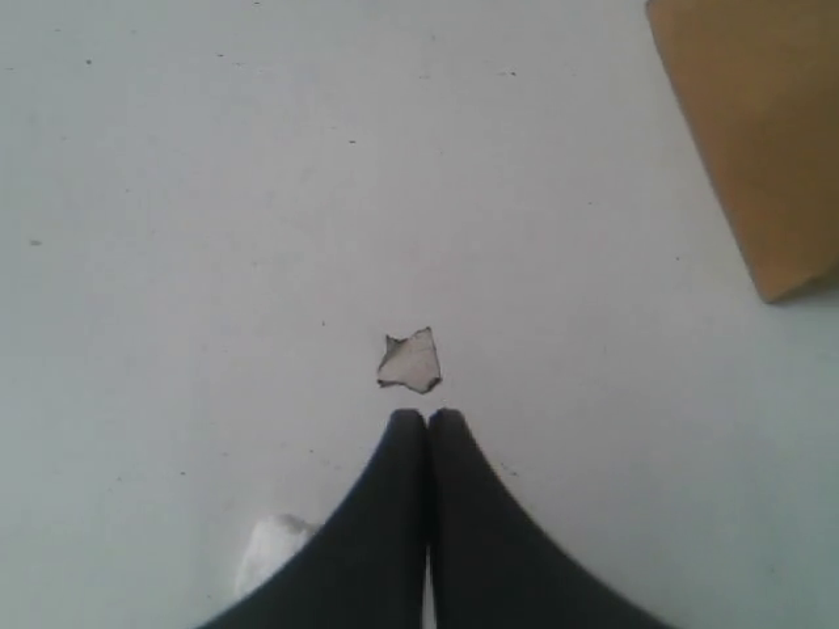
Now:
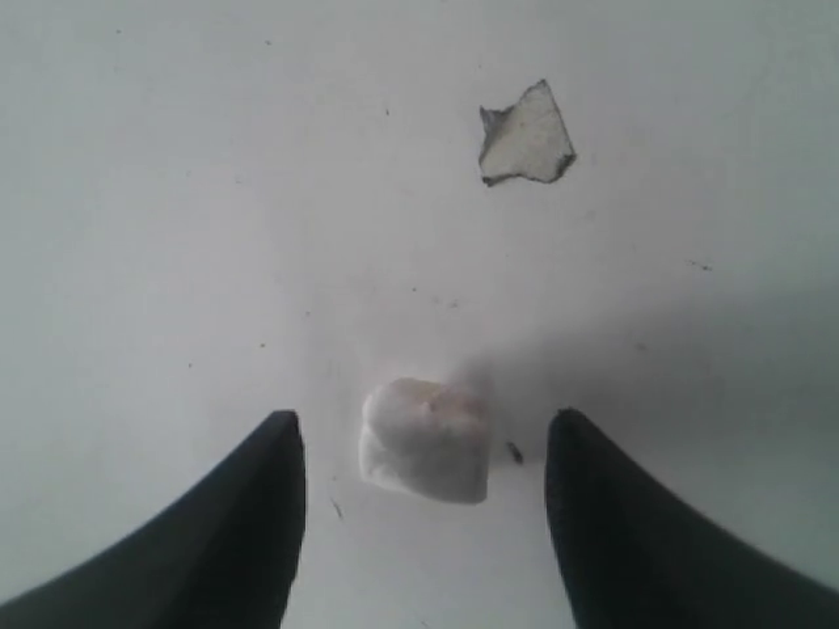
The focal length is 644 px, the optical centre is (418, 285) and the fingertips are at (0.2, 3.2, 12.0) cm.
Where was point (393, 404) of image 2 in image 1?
[280, 526]
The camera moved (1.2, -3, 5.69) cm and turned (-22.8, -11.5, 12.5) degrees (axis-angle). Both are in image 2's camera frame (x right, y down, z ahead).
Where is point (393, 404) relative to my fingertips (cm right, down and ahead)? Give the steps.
Same point in image 1: (280, 526)
Lens distortion: small
With the camera's turn undone = (280, 526) rotated by (22.8, 11.5, -12.5) degrees = (440, 267)
Parallax in y = 267 - 404 = -137 px
Pixels from centre = 267 - 285 = -18 px
Depth = (focal length · move down - pixels from centre · move ahead) / parallax = (644 · (-3) - (-18) · 5.69) / (-137) = (-1932 - (-102.42)) / (-137) = -1829.58 / (-137) = 13.4 cm
Right of the camera = (x - centre x) · depth / focal length = (393 - 418) · 13.4 / 644 = -0.5 cm
Down from the camera = (y - centre y) · depth / focal length = (404 - 285) · 13.4 / 644 = 2.5 cm
From the fingertips = (right, down, depth) - fingertips = (-0.5, 2.5, 13.4) - (0.2, 3.2, 12.0) = (-0.7, -0.7, 1.4) cm
If I closed now, would that point be between the fingertips? no
